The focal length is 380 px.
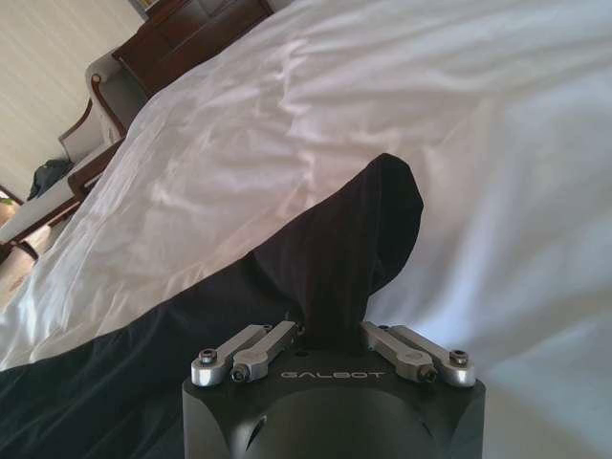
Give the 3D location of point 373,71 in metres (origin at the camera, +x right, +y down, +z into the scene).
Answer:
(0.094, -0.213, 0.492)

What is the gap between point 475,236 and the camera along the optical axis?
236mm

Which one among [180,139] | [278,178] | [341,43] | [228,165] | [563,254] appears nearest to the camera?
[563,254]

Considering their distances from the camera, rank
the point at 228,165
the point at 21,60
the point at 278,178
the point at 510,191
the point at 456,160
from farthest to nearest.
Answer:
the point at 21,60, the point at 228,165, the point at 278,178, the point at 456,160, the point at 510,191

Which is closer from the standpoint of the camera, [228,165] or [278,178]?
[278,178]

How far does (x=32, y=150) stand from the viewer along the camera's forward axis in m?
3.616

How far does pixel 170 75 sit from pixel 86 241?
8.412 ft

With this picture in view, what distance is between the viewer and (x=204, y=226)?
493 mm

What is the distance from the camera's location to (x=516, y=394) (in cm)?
18.1

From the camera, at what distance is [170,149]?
0.818 meters

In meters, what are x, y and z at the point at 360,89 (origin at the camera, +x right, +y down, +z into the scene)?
(0.075, -0.187, 0.486)

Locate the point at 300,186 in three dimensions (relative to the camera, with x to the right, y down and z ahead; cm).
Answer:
(-0.2, -5.3, 43.6)

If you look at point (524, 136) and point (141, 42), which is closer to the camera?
point (524, 136)

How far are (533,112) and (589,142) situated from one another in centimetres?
5.1

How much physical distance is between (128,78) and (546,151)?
3380 millimetres

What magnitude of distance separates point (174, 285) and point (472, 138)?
33.7cm

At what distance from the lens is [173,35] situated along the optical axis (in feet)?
8.829

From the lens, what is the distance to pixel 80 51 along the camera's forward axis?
312.9 centimetres

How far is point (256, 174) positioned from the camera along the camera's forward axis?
50.6cm

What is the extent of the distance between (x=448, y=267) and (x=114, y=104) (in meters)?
3.082

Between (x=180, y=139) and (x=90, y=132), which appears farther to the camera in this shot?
(x=90, y=132)

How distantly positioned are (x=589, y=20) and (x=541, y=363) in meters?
0.304

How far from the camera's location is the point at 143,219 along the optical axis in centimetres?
60.4
